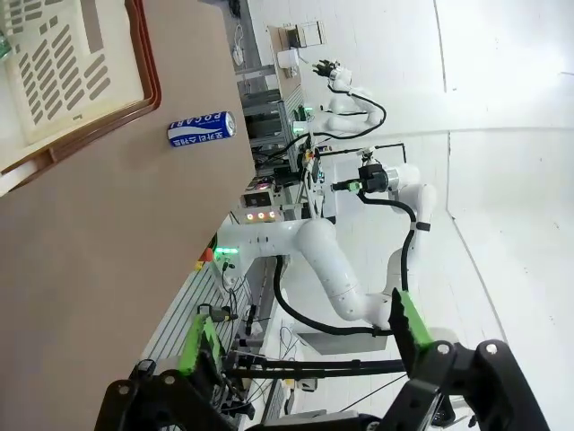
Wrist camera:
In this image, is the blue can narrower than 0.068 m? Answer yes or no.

yes

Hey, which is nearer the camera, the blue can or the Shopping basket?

the Shopping basket

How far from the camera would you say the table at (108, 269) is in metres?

0.431 m

